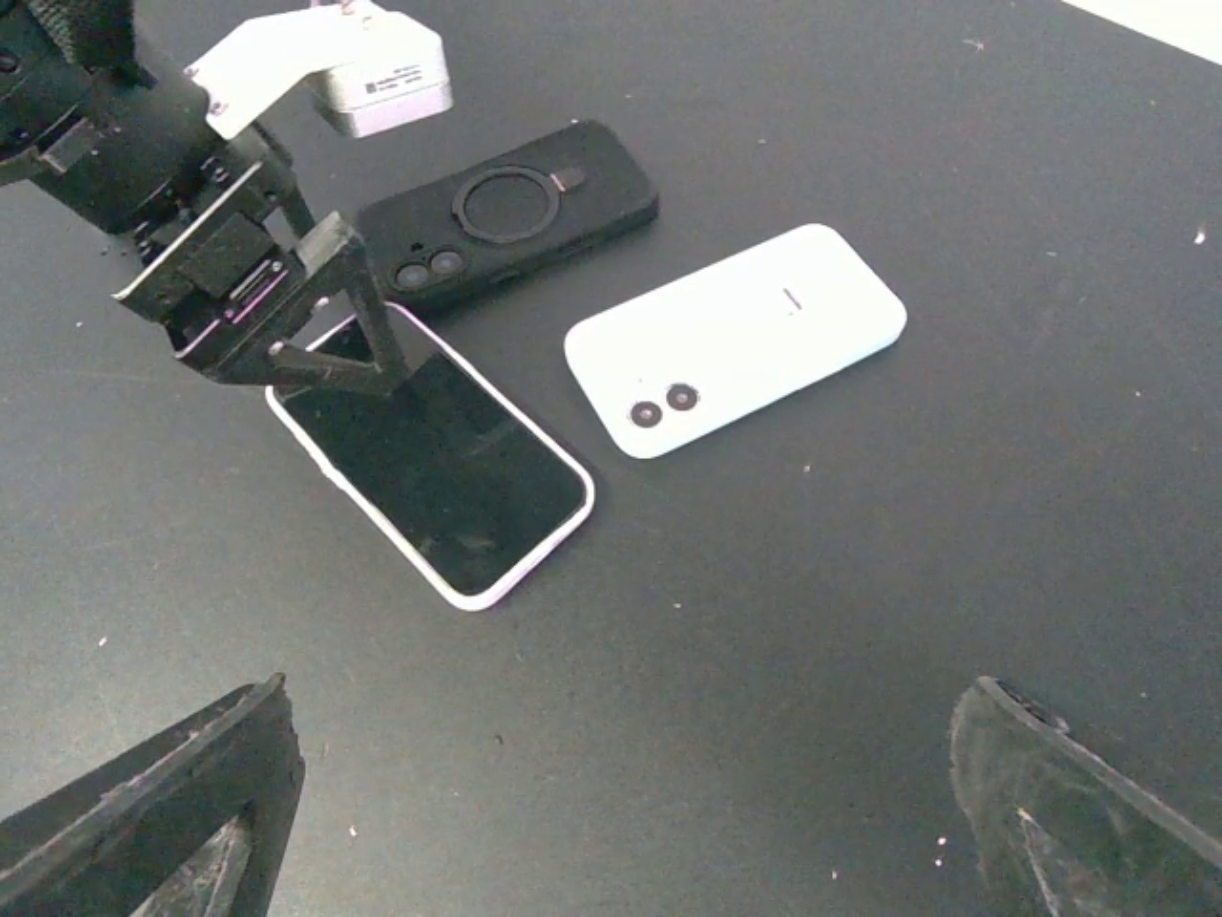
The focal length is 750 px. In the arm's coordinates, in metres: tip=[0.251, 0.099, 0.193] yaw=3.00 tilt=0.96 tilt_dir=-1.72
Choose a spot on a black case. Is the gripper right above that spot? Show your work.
Black case: at (518, 209)
Going straight down, the gripper lands at: (619, 818)
Gap right in the image ≈ -0.050 m
Gap up in the image ≈ 0.283 m
Image right, in the arm's axes = (cos(yaw), sin(yaw)) = (cos(3.00), sin(3.00)) = (-0.990, 0.141)
Image up, in the arm's axes = (-sin(yaw), cos(yaw)) = (-0.141, -0.990)
Move = gap right · image right + gap up · image up = -0.050 · (-0.990, 0.141) + 0.283 · (-0.141, -0.990) = (0.010, -0.287) m
Target = tip + move = (0.251, 0.099) + (0.010, -0.287) = (0.261, -0.188) m
Length of the move = √(0.010² + (-0.287)²) = 0.287 m
Lined up (within 0.02 m)? 0.287 ≥ 0.02, so no
